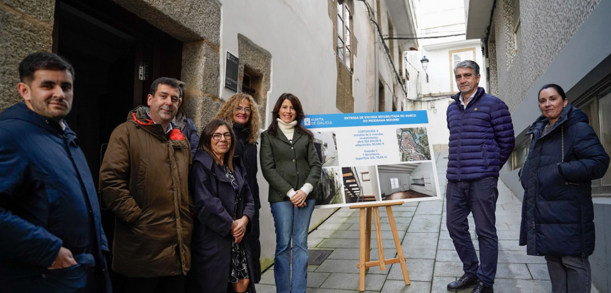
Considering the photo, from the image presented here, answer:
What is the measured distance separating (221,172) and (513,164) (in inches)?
300

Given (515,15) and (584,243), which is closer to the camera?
(584,243)

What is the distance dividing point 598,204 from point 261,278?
288 cm

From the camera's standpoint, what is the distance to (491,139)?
116 inches

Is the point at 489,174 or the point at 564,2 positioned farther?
the point at 564,2

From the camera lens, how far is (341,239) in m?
4.99

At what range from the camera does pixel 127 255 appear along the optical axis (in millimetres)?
1938

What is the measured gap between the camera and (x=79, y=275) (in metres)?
1.39

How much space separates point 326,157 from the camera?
3.36 m

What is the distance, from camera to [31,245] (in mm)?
1208

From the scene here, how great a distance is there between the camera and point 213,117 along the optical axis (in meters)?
3.21

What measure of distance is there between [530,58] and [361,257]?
13.2 feet

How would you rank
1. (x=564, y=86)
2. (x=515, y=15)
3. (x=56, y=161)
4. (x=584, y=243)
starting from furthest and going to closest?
(x=515, y=15), (x=564, y=86), (x=584, y=243), (x=56, y=161)

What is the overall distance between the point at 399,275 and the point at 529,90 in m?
3.63

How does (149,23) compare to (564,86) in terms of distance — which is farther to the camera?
(564,86)

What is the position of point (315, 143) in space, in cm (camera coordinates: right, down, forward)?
(9, -2, 330)

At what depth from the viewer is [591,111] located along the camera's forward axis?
10.3ft

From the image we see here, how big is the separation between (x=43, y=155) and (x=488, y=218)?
9.47ft

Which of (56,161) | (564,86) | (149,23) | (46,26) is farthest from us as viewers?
(564,86)

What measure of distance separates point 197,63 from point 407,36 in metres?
13.9

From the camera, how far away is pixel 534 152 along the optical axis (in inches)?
99.6

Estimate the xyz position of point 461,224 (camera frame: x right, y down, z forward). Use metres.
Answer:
(1.28, 0.64, 3.09)

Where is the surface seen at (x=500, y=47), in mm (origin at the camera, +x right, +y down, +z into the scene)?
(4308, -2176, 8289)
